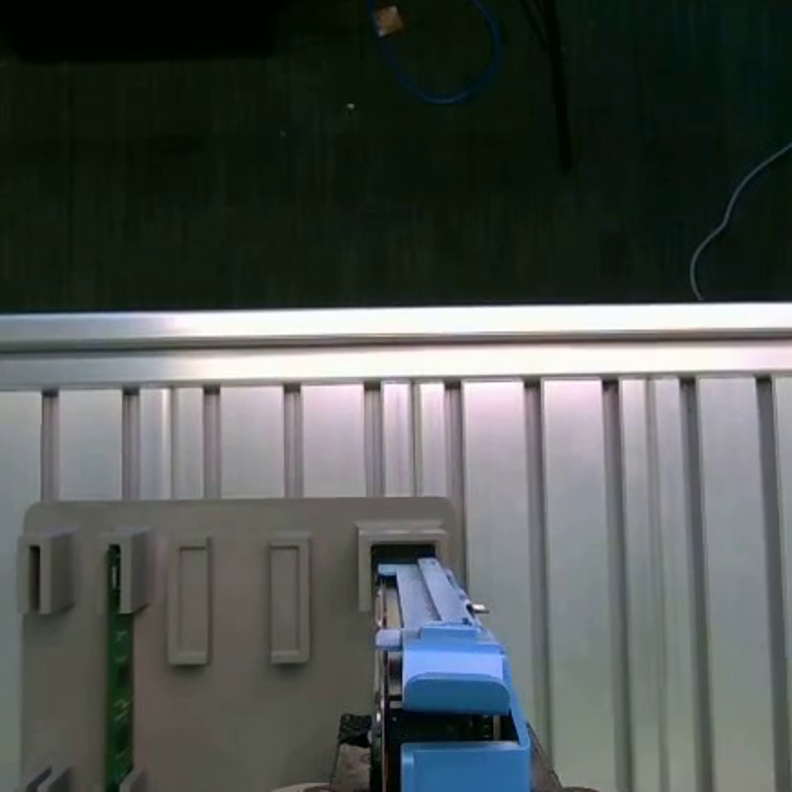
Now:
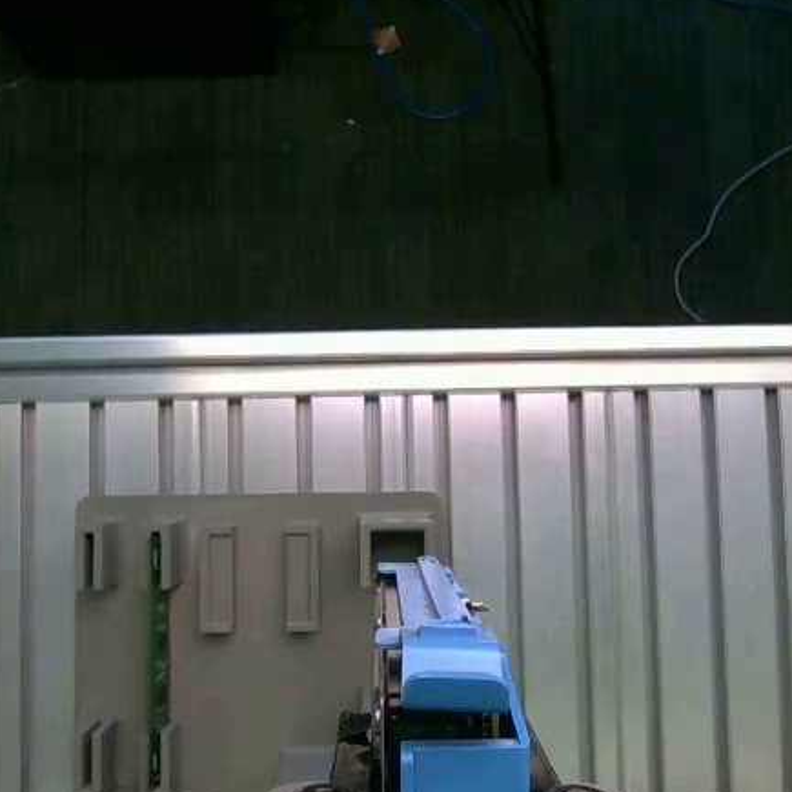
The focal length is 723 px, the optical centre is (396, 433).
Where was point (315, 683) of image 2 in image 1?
[306, 723]
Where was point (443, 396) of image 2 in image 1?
[456, 384]
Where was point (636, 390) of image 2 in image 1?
[681, 378]
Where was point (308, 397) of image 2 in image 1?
[298, 386]
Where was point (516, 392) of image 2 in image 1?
[541, 379]
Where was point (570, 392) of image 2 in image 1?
[605, 380]
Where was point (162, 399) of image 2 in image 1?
[127, 388]
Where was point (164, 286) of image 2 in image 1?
[154, 278]
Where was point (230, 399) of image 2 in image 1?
[206, 388]
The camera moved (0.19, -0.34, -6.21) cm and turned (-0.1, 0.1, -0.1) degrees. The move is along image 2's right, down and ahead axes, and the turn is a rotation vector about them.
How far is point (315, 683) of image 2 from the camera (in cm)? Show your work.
Match in image 1: (306, 723)
Lens distortion: small
Without the rotation = (306, 723) rotated by (0.1, -0.1, 0.1) degrees = (304, 721)
Disparity in y = 721 − 683 = 38 px
Pixels from centre = 721 − 433 = 288 px
Depth = (focal length × move down − pixels from centre × move ahead) / disparity = (723 × (-0.34) − 288 × (-6.21)) / 38 = (-245.82 − (-1788.48)) / 38 = 1542.66 / 38 = 40.6 cm
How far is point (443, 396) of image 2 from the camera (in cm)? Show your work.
Match in image 1: (456, 384)
Lens distortion: small
Without the rotation = (456, 384) rotated by (0.1, -0.1, 0.1) degrees = (455, 383)
Disparity in y = 383 − 396 = -13 px
Pixels from centre = 383 − 433 = -50 px
Depth = (focal length × move down − pixels from centre × move ahead) / disparity = (723 × (-0.34) − (-50) × (-6.21)) / (-13) = (-245.82 − 310.5) / (-13) = -556.32 / (-13) = 42.8 cm
